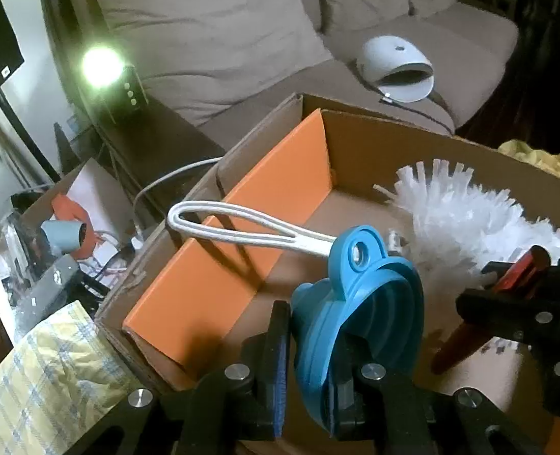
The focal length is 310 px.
**Question:** The surface at [278, 324] vs the surface at [444, 382]: is the first one nearer the camera? Yes or no?
**Answer:** yes

**Question:** depth of the surface at [189, 143] relative to the surface at [201, 356], how much more
A rough figure will do. Reply in plain English.
**Answer:** The surface at [189, 143] sits deeper in the scene than the surface at [201, 356], by 0.15 metres.

**Question:** Is distance camera to the surface at [471, 131] smaller than 1.9 metres? Yes or no?
**Answer:** yes

**Question:** Is the surface at [473, 300] at less than 0.3 metres from the camera? Yes or no?
**Answer:** yes

**Question:** Give an estimate of the distance between the surface at [444, 382] and the surface at [189, 143]. A rough figure will do. Reply in plain English.
**Answer:** Going straight from the surface at [444, 382] to the surface at [189, 143] covers 0.37 metres.

**Question:** How far back from the lens is the surface at [193, 45]? A rough figure will do. Reply in plain English.
**Answer:** The distance between the lens and the surface at [193, 45] is 0.56 metres.

